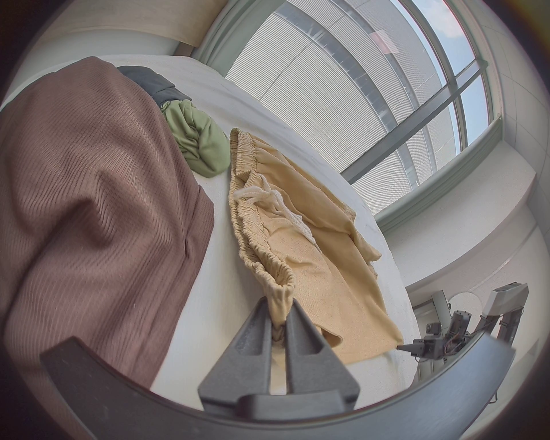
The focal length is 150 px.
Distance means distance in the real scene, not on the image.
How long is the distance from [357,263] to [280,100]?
1.155 metres

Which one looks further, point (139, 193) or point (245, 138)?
point (245, 138)

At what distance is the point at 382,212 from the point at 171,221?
202.8 cm

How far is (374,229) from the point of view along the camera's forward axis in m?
0.912

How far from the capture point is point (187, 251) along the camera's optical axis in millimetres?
108

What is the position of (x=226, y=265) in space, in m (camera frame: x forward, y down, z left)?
(0.136, 0.044, 0.047)

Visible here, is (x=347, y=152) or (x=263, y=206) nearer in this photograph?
(x=263, y=206)

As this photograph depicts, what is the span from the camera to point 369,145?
116.3 centimetres

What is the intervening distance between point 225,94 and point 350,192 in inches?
38.14

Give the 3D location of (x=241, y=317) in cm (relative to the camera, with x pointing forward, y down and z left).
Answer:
(11.6, 8.7, 3.0)

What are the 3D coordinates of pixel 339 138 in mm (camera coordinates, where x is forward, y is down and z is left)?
(1127, -710, -558)

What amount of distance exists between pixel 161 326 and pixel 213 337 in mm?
41

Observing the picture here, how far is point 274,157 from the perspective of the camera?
0.195 metres

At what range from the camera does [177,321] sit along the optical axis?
83 millimetres

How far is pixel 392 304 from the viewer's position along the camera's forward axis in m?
0.397

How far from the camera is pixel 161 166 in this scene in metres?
0.100

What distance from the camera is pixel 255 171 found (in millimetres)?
187

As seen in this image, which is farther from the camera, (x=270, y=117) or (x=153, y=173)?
(x=270, y=117)

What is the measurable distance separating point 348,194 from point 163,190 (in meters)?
0.929

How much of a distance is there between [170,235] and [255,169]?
13.2cm

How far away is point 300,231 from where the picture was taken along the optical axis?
0.165m

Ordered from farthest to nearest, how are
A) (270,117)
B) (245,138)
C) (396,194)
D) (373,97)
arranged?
(396,194) > (373,97) > (270,117) > (245,138)

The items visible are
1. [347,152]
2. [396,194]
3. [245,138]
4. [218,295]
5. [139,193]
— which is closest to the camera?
[139,193]
